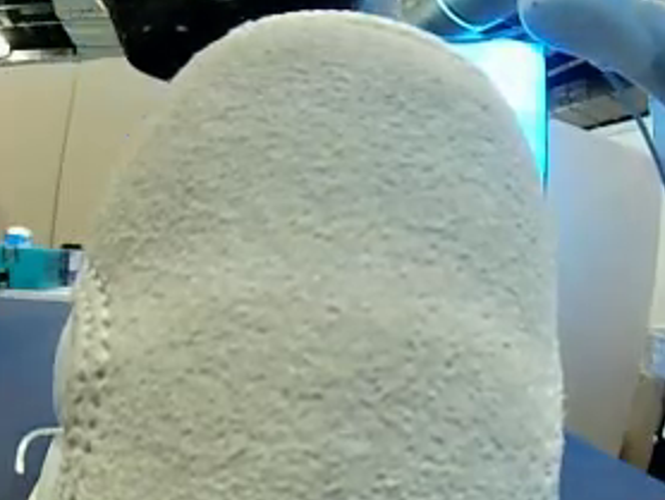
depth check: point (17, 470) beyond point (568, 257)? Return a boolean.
false
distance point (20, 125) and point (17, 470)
approx. 2.61m
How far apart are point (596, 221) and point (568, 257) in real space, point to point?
approx. 0.29m
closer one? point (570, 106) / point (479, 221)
point (479, 221)
